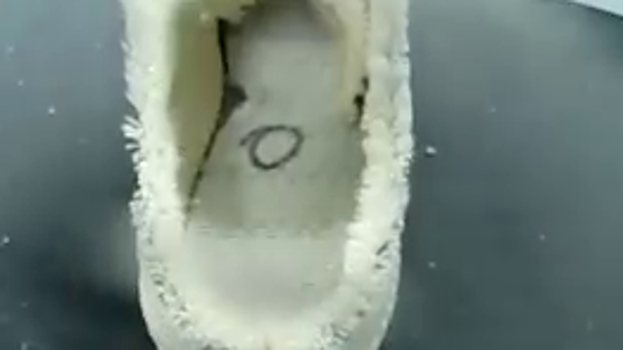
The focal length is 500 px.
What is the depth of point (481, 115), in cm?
22.8
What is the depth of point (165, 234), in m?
0.111
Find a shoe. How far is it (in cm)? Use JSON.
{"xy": [269, 134], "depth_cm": 18.4}
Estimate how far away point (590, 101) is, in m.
0.251
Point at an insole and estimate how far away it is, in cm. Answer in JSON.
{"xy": [274, 201], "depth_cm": 16.7}
